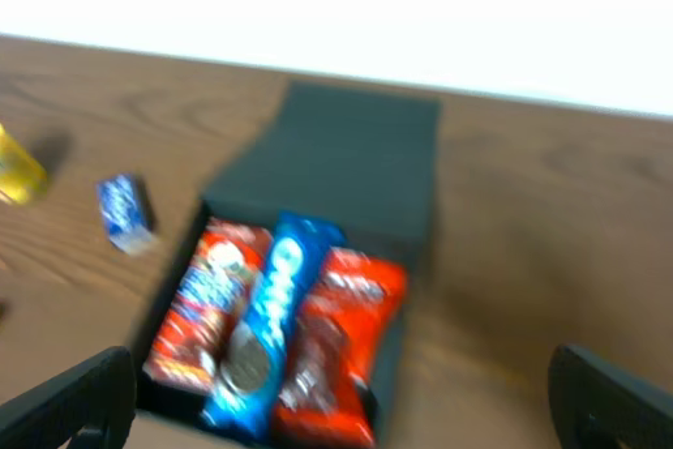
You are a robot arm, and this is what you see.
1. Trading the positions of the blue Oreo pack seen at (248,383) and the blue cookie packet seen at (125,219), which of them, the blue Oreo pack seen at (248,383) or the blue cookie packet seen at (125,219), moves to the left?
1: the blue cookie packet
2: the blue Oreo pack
2
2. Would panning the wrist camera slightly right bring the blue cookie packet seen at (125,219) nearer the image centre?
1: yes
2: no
2
